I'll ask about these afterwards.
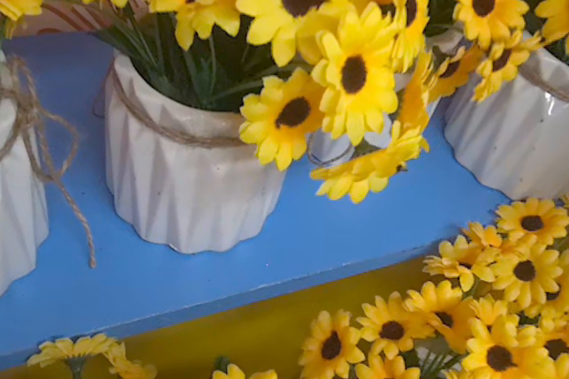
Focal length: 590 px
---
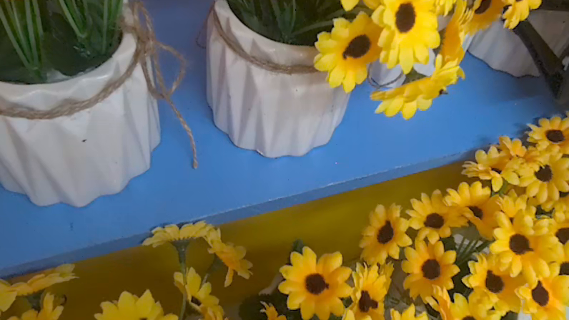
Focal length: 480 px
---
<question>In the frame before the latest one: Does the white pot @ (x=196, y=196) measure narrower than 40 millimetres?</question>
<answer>no</answer>
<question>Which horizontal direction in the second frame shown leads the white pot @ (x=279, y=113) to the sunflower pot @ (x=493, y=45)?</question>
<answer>right</answer>
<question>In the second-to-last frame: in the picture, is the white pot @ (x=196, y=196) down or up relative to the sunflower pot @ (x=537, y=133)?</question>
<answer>down</answer>
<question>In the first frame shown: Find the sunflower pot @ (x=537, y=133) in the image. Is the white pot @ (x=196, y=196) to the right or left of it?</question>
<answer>left</answer>
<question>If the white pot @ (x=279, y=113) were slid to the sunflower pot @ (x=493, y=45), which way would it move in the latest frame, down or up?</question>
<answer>up</answer>
